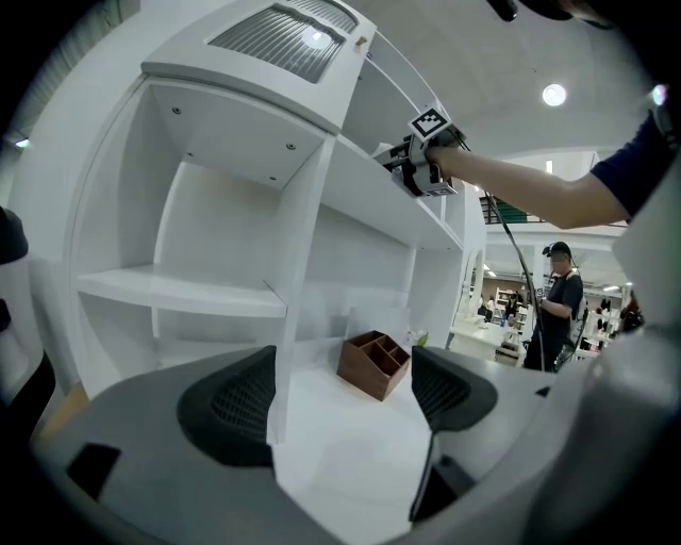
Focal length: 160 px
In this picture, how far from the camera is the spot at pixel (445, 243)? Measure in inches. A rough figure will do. 23 in.
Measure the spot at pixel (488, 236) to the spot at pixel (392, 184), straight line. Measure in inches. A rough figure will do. 180 in.
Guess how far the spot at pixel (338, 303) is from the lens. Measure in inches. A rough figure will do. 23 in.
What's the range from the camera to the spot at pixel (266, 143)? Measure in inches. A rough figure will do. 8 in.
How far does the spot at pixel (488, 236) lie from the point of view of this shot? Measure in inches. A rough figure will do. 123 in.
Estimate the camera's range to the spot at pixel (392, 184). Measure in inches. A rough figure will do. 11 in.
